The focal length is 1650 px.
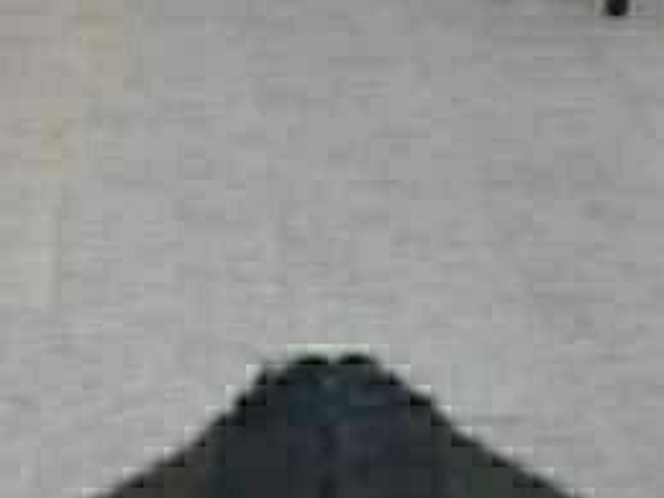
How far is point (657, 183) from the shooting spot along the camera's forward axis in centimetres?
329.2

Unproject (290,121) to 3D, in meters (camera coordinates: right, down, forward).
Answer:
(-0.089, -0.269, 3.575)

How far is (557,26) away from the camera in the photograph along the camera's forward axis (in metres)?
4.20

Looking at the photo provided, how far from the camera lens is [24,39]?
4045 mm

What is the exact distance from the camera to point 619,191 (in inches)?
127.77

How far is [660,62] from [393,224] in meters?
1.16

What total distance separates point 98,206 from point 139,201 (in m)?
0.08

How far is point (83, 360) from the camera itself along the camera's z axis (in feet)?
8.58

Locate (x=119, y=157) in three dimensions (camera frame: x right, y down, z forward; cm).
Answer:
(-42.8, -18.1, 337.9)

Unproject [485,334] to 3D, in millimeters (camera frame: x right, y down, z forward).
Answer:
(247, 140, 2700)

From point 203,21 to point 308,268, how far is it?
56.66 inches

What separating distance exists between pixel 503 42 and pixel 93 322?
1684 mm

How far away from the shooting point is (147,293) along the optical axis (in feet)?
9.28

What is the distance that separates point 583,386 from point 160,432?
2.124ft

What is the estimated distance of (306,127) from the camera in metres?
3.54

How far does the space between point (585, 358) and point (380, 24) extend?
69.02 inches

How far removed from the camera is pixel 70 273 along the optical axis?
2.89 metres

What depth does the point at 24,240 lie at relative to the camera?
301.2cm
